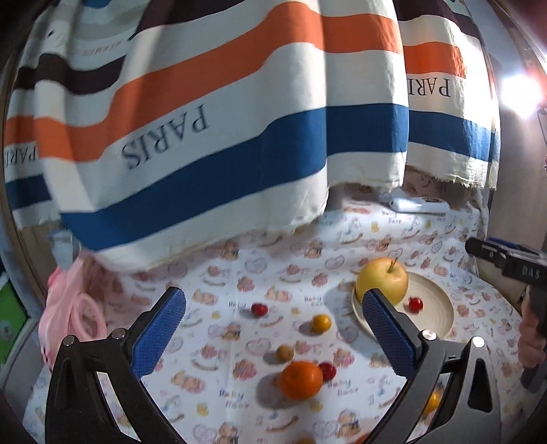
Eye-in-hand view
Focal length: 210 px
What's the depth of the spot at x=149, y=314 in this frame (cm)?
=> I'd estimate 8 centimetres.
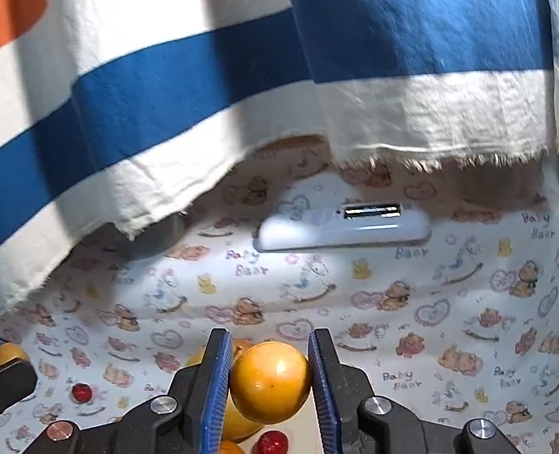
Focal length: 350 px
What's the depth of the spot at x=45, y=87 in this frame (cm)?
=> I'd estimate 21 centimetres.
